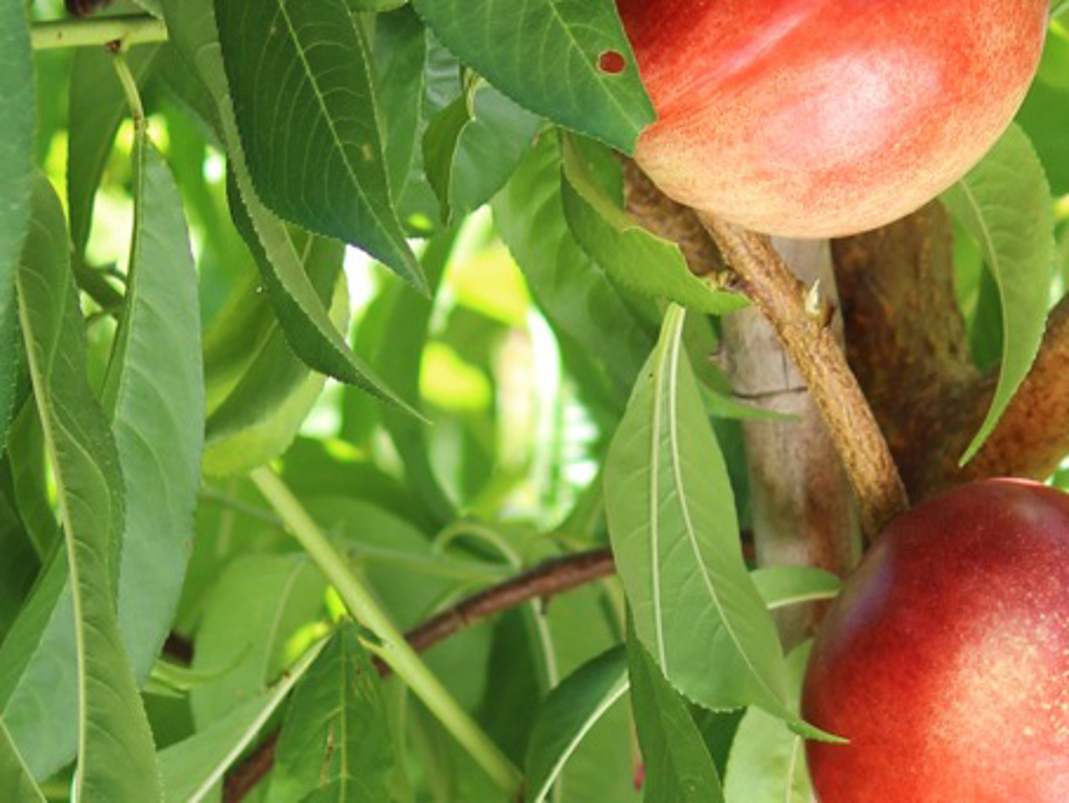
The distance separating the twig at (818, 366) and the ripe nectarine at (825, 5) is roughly 3 in.
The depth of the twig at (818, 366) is 22 in.
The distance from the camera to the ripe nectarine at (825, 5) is 20 in.
